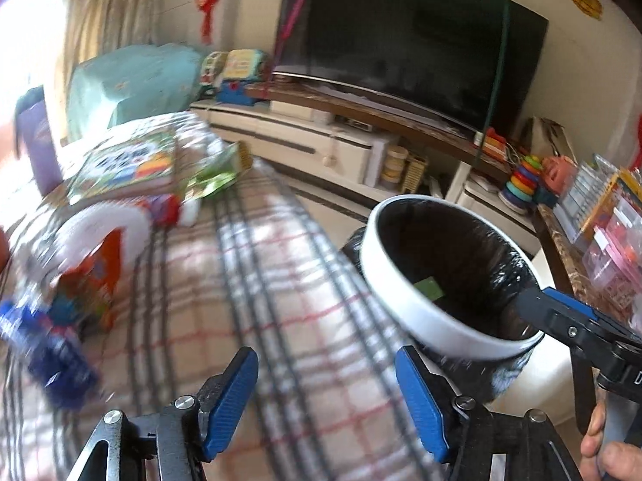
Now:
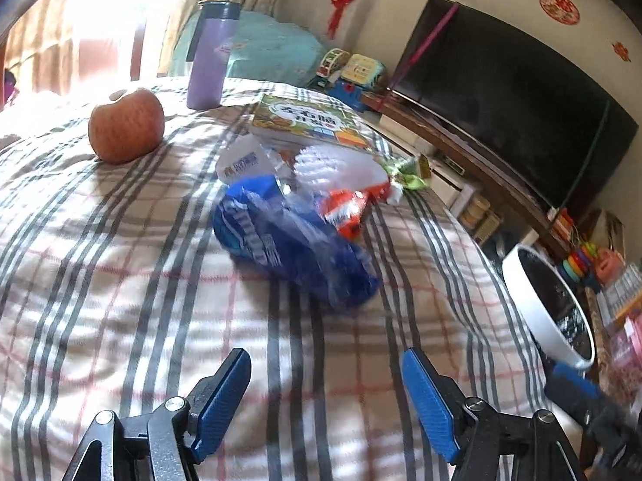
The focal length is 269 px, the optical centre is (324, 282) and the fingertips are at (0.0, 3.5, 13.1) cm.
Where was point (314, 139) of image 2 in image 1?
[106, 193]
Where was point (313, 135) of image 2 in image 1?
[109, 186]
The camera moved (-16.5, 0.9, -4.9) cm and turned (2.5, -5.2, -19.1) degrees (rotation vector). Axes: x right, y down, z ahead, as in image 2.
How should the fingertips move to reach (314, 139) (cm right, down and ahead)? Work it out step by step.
In image 1: (106, 193)
Lens distortion: too large to triangulate
Depth by eye ≈ 28.8 cm
Right of the camera ≈ -1.1 cm
Down from the camera ≈ -17.0 cm
From the fingertips = (right, down, depth) - fingertips = (-1.1, -17.0, 28.8) - (0.0, 3.5, 13.1) = (-1.1, -20.5, 15.7) cm
If I closed now, would that point be between the fingertips? no
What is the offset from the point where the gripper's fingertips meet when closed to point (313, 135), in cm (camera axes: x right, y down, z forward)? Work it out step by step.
In image 1: (109, 186)
Lens distortion: too large to triangulate
Depth by eye ≈ 29.4 cm
Right of the camera ≈ -1.3 cm
Down from the camera ≈ -17.9 cm
From the fingertips = (right, down, depth) - fingertips = (-1.3, -17.9, 29.4) - (0.0, 3.5, 13.1) = (-1.3, -21.4, 16.3) cm
If I closed now, would that point be between the fingertips? no
